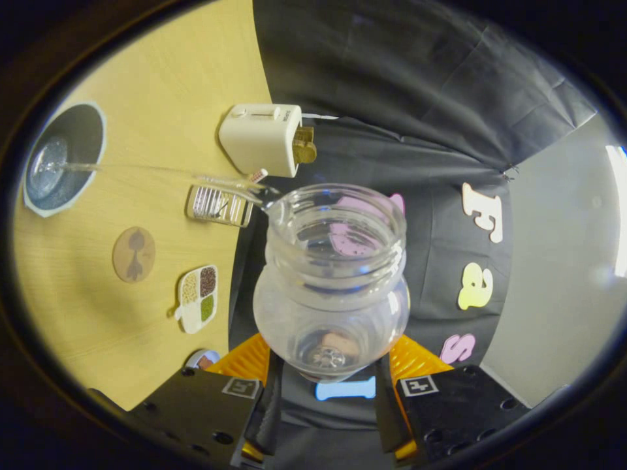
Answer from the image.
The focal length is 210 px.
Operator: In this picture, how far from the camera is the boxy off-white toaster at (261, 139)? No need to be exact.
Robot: 38 cm
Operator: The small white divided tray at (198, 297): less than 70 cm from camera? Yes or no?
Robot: Yes
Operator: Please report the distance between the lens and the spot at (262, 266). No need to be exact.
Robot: 75 cm
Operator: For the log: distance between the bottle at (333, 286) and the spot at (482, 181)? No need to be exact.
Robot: 125 cm
